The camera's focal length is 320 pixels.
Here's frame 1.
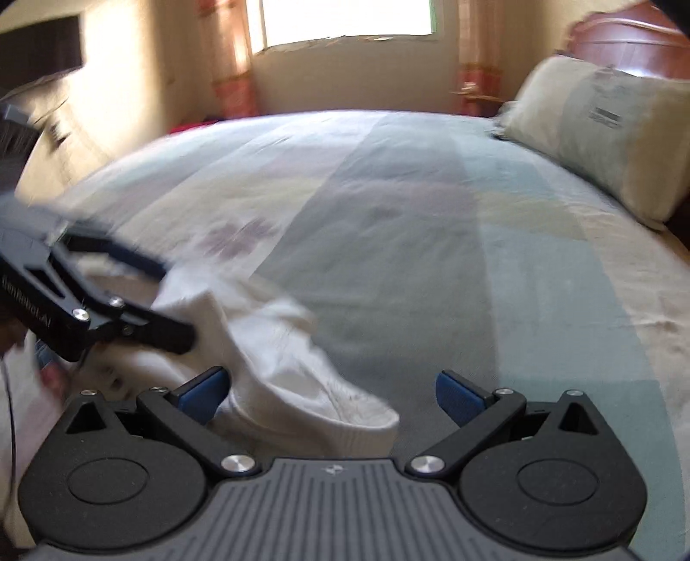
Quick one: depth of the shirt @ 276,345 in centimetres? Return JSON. {"estimate_cm": 16.7}
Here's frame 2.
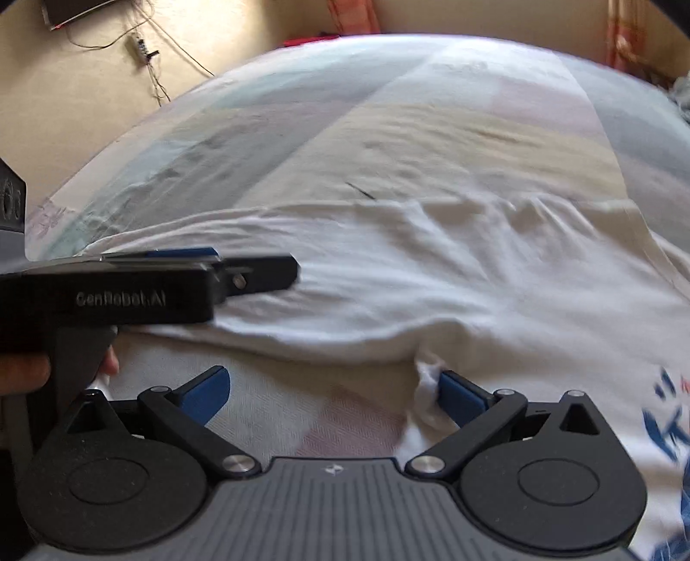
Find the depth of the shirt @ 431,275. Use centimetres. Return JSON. {"estimate_cm": 19.4}
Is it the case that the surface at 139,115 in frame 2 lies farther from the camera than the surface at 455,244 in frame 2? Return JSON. {"estimate": true}
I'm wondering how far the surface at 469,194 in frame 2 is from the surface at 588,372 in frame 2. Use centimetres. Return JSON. {"estimate_cm": 16.7}
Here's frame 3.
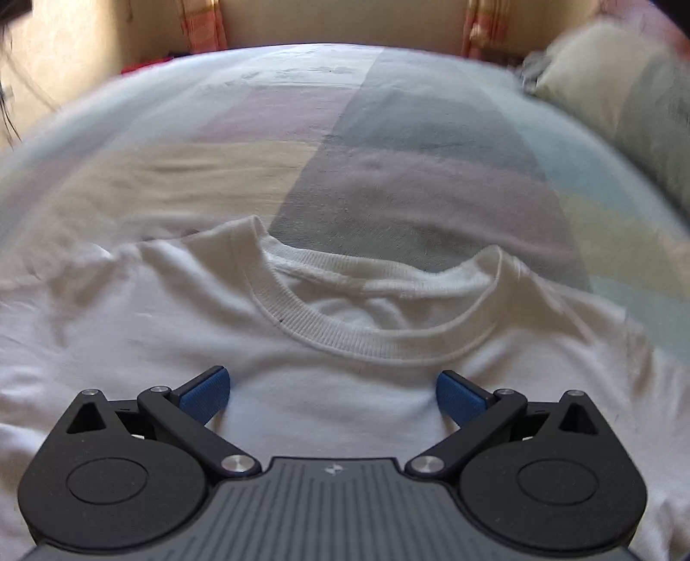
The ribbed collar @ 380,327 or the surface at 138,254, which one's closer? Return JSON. {"estimate": "ribbed collar @ 380,327"}
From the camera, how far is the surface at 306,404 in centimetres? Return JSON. {"estimate_cm": 13.9}
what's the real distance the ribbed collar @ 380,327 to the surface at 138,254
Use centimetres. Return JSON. {"estimate_cm": 17.5}
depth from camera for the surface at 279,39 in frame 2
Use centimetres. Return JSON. {"estimate_cm": 176.9}
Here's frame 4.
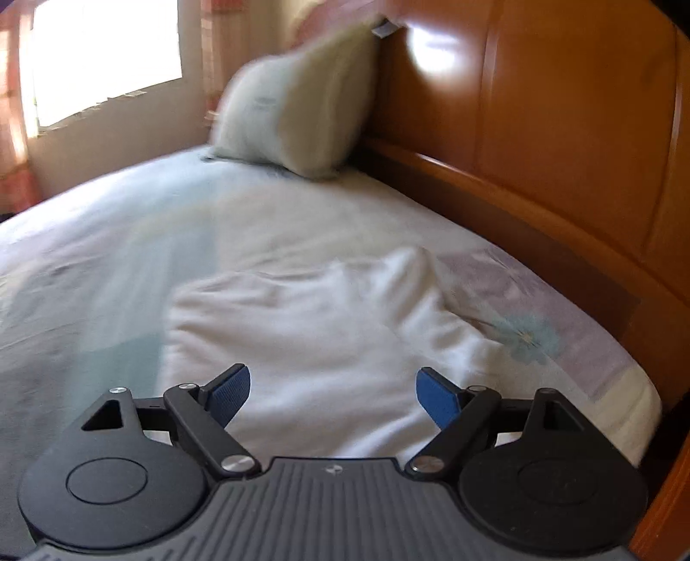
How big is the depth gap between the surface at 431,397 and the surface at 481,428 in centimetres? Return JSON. {"estimate_cm": 4.3}
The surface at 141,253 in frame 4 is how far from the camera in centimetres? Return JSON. {"estimate_cm": 41.4}
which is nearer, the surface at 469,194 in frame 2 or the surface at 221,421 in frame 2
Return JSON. {"estimate": "surface at 221,421 in frame 2"}
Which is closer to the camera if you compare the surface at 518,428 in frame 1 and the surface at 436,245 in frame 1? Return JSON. {"estimate": "surface at 518,428 in frame 1"}
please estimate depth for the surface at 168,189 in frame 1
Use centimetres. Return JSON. {"estimate_cm": 59.9}
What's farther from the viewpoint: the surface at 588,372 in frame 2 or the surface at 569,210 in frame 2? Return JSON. {"estimate": "surface at 569,210 in frame 2"}
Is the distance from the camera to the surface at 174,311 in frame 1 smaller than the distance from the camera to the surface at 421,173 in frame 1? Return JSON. {"estimate": true}
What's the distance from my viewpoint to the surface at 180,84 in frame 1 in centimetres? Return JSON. {"estimate_cm": 201.9}
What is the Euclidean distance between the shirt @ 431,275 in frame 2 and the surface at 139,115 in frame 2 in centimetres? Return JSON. {"estimate_cm": 173.9}
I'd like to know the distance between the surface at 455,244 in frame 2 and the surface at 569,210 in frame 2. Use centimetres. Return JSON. {"estimate_cm": 11.0}
